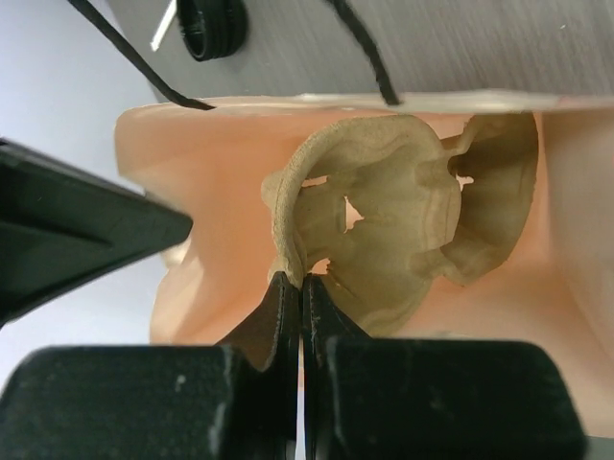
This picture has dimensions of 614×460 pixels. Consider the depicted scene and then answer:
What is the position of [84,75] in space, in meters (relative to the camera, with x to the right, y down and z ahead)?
(-0.400, -0.282, 0.668)

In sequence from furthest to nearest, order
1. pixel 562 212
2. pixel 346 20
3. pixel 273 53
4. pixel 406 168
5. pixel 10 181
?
1. pixel 273 53
2. pixel 346 20
3. pixel 562 212
4. pixel 406 168
5. pixel 10 181

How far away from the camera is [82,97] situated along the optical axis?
2.165 feet

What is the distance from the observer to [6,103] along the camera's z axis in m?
0.589

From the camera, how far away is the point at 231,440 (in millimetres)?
33

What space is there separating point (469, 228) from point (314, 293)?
18.0 cm

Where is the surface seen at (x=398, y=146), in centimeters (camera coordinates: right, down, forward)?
(3.9, -3.7, 16.2)

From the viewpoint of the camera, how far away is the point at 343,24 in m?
0.404

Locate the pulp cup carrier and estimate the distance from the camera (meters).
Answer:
[393,220], 0.196 meters

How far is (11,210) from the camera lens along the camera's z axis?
0.444 feet

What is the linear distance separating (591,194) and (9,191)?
1.222 ft

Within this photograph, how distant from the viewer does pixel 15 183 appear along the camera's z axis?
13.2cm

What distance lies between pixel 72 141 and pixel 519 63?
26.28 inches

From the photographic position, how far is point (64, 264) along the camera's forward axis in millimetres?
152

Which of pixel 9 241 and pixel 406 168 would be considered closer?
pixel 9 241

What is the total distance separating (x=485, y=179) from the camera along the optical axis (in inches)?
9.91

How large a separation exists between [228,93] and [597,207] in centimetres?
49.7
